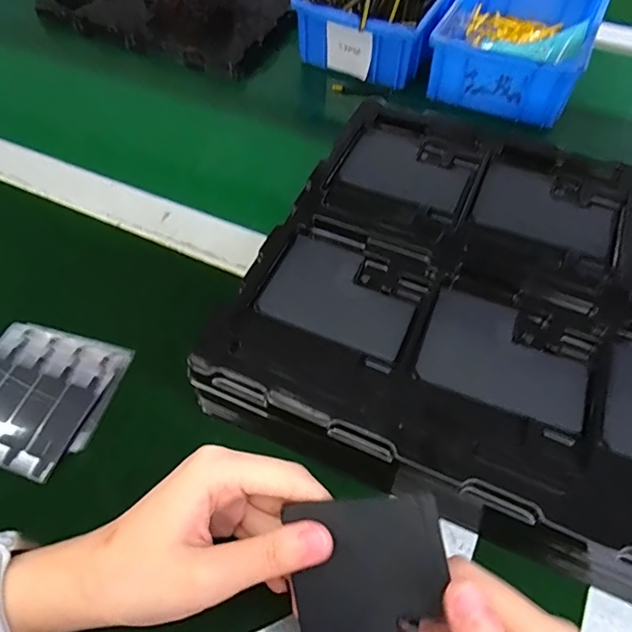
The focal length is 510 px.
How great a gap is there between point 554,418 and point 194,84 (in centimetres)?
52.4

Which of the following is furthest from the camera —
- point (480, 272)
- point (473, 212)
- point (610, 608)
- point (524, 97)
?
point (524, 97)

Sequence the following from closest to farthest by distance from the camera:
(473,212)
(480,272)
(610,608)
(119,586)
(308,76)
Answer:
(119,586) < (610,608) < (480,272) < (473,212) < (308,76)

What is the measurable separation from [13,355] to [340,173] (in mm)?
265

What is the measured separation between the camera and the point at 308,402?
276 mm

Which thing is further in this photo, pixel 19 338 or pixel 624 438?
pixel 19 338

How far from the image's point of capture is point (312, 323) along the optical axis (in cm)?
30.3

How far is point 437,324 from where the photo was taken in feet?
0.993

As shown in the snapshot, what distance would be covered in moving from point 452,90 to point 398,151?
143 mm

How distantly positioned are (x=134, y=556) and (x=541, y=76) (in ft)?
1.586

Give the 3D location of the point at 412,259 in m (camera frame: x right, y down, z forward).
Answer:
(0.063, -0.037, 0.332)

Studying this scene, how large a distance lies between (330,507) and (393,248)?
18.0 cm

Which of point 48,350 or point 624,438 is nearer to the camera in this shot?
point 624,438

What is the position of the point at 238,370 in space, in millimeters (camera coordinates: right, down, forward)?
(-43, 30, 277)

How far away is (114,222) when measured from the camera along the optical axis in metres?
0.412

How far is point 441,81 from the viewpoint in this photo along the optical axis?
0.492m

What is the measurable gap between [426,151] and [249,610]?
337 mm

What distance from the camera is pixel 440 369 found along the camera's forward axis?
0.950 ft

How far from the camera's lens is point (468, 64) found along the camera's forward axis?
1.551ft

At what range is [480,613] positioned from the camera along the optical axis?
17.6 centimetres

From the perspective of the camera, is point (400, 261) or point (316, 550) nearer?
point (316, 550)

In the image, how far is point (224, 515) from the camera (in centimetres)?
24.4

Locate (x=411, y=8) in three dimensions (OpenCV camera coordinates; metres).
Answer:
(0.092, -0.299, 0.496)
